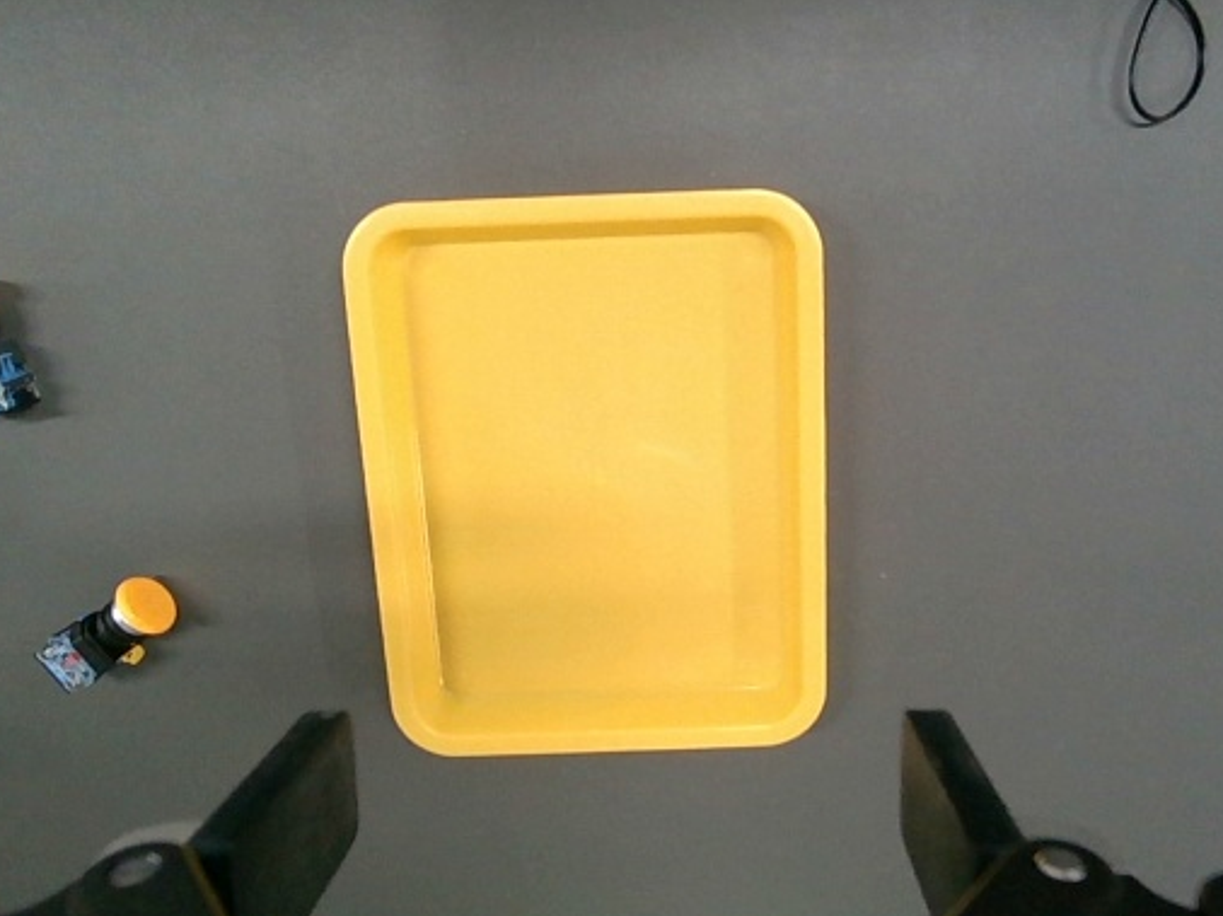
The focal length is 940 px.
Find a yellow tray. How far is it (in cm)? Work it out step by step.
Pixel: (593, 373)
Edges: (580, 196), (601, 749)
Span in pixels = √((601 − 580)² + (749 − 196)²) = 553 px
Real span ≈ 33.3 cm
Depth = focal length × real span / span in pixels = 940 × 33.3 / 553 = 56.6 cm
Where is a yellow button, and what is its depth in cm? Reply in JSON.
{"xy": [146, 605], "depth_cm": 56.7}
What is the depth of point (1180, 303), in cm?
54.8
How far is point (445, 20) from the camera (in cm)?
52.1
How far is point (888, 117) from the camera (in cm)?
52.9
